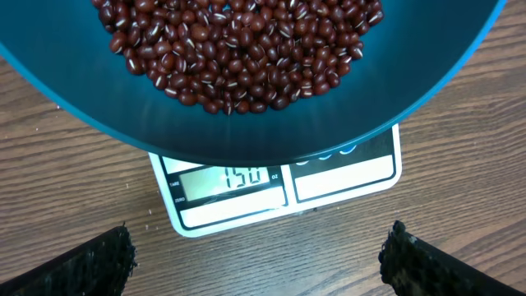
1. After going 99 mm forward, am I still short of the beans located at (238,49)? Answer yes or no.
No
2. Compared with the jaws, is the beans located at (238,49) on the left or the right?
Left
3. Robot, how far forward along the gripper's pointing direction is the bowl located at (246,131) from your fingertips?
3.3 cm
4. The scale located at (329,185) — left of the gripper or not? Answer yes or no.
No
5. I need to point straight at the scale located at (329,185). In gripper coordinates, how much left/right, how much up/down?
Right 4.3 cm, down 2.4 cm
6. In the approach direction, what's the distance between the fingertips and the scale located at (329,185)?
7.3 cm
